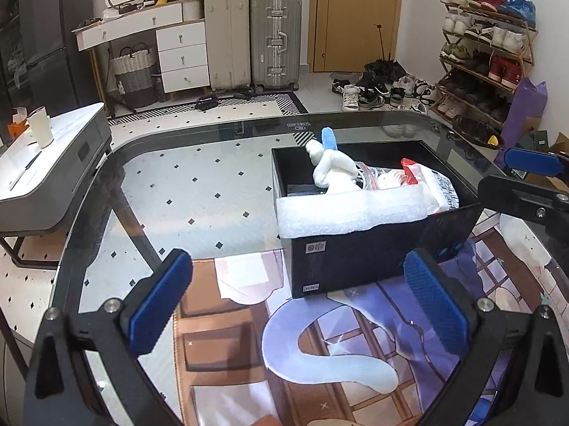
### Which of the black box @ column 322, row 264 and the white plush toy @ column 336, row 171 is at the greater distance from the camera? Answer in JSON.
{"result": "white plush toy"}

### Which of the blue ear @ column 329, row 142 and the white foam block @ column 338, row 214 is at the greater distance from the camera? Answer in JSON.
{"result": "blue ear"}

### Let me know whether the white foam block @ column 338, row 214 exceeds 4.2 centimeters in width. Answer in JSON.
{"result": false}

